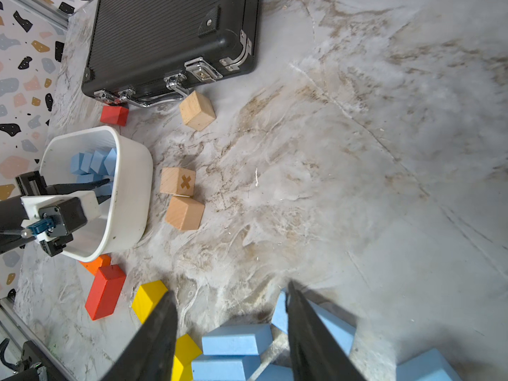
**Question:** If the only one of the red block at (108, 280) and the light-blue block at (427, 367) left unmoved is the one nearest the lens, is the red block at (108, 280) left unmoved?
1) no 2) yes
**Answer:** 1

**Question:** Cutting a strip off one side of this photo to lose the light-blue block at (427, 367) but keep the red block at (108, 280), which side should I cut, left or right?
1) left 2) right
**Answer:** 2

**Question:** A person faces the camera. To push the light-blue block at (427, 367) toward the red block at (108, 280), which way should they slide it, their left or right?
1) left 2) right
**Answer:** 2

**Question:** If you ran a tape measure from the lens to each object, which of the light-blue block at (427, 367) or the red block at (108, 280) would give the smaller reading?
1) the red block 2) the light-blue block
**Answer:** 2

